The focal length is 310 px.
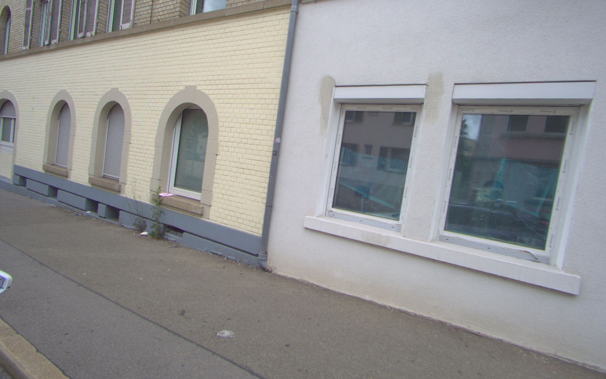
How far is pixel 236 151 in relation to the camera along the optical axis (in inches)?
201

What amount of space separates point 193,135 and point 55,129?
5.72 m

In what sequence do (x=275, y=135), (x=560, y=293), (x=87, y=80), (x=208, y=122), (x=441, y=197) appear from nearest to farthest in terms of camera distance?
(x=560, y=293), (x=441, y=197), (x=275, y=135), (x=208, y=122), (x=87, y=80)

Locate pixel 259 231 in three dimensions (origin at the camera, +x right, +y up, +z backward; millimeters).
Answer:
(-692, -497, -4811)

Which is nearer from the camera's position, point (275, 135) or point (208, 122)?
point (275, 135)

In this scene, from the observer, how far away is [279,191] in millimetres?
4645

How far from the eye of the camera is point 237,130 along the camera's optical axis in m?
5.11

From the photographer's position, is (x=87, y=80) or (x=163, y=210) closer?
(x=163, y=210)

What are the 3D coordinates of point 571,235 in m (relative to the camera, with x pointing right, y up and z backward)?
(2.51, -0.34, -2.93)

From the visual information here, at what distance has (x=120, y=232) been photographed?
6.28m

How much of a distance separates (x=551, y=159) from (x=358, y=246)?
2.20 metres

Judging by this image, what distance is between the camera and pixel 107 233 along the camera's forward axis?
6.12 metres

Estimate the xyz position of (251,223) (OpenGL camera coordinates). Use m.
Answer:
(-0.84, -0.39, -4.91)

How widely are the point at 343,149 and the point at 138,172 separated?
15.0 ft

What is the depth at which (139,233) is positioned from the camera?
6.27 m

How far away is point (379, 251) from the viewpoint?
381cm

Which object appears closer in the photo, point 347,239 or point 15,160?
point 347,239

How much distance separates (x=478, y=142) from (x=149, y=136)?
5877mm

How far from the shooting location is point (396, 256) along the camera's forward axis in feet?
12.2

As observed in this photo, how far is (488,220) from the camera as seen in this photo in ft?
11.2

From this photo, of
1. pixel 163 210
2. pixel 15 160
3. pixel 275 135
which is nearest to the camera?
pixel 275 135

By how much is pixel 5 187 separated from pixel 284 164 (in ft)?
37.1

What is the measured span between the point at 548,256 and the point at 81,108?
979cm
